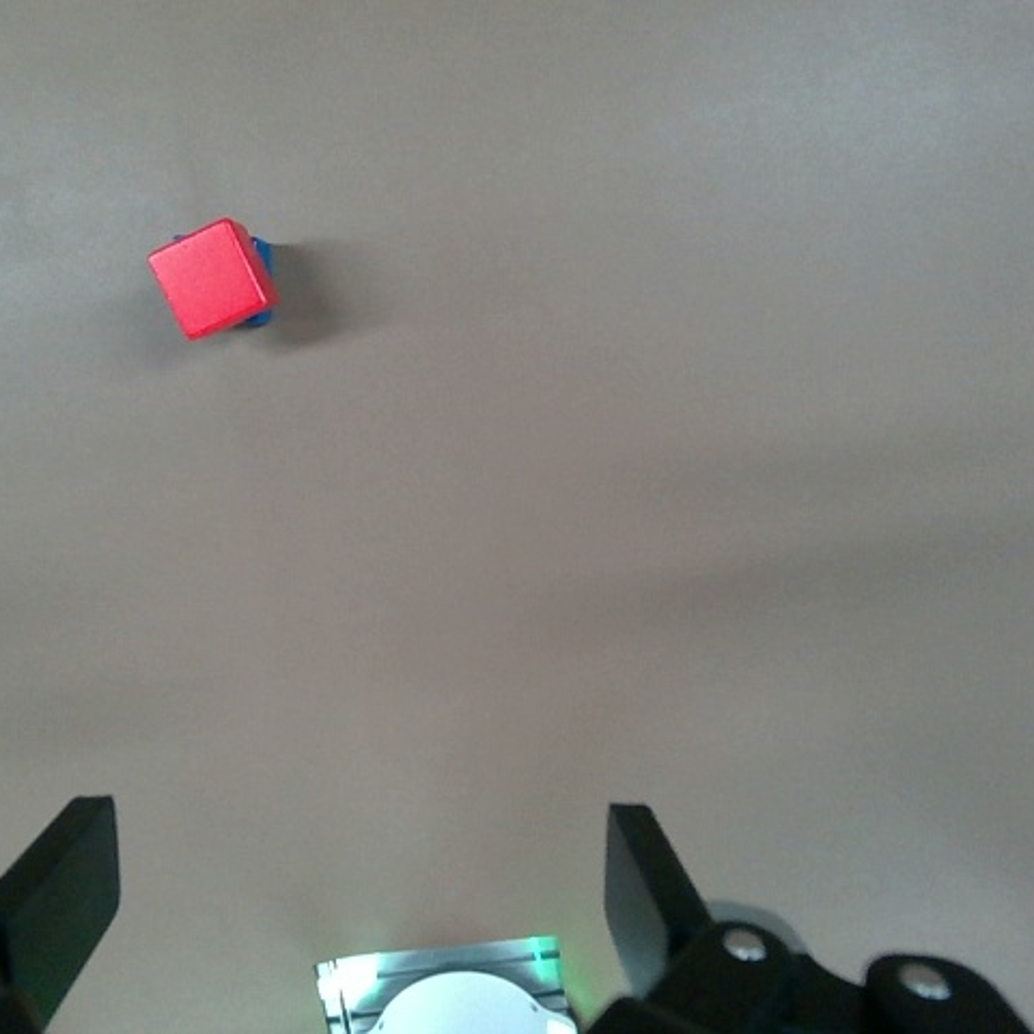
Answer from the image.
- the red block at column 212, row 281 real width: 53 mm.
